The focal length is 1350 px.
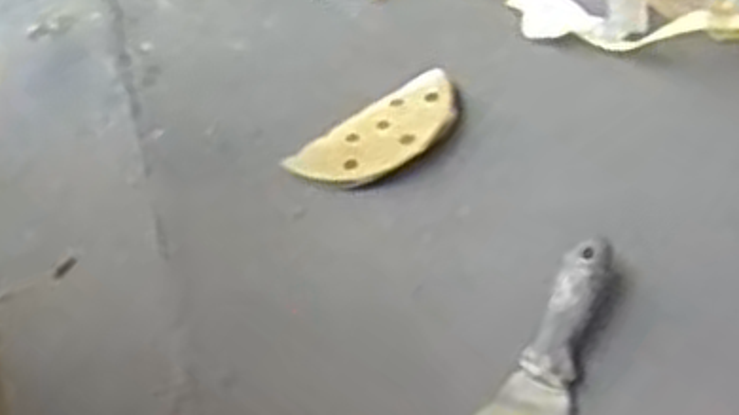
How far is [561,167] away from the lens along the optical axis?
0.958 meters

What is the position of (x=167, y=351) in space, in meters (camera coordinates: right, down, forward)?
(-0.129, 0.092, 0.869)

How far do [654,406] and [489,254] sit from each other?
0.161 metres

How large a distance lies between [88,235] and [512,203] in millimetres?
297

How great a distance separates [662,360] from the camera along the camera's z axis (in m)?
0.846

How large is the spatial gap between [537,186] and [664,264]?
0.111 meters

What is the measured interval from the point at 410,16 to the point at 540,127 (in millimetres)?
155

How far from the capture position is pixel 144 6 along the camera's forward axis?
110.9 cm

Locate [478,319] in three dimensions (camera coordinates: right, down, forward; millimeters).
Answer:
(73, 74, 903)

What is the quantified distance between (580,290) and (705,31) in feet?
0.827

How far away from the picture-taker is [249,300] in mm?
879

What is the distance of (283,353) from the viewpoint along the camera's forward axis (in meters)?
0.846

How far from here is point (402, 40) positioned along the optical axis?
3.477 feet

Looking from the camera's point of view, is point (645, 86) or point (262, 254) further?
point (645, 86)

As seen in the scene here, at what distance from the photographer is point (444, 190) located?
951 mm

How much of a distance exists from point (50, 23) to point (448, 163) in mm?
365

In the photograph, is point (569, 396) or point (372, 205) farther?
point (372, 205)

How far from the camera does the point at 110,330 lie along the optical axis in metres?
0.886

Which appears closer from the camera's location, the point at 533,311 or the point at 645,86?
the point at 533,311

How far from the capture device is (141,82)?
1.049 meters

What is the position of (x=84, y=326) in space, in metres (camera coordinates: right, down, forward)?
(-0.186, 0.078, 0.891)
